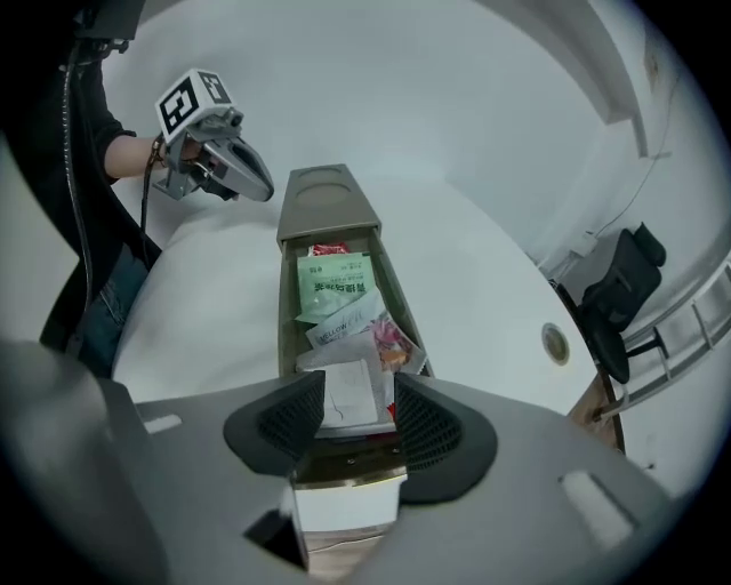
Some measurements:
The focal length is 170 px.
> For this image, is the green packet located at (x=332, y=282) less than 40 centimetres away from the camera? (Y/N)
Y
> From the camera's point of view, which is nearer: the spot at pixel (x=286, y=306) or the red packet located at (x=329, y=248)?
The spot at pixel (x=286, y=306) is closest.
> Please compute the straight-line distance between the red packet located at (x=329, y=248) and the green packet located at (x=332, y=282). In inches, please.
About 1.6 inches.
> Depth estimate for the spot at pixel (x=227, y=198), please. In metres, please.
Close to 0.204 metres.
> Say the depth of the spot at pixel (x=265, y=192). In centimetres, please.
Maybe 18.5 centimetres.
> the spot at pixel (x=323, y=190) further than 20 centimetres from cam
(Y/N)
Y
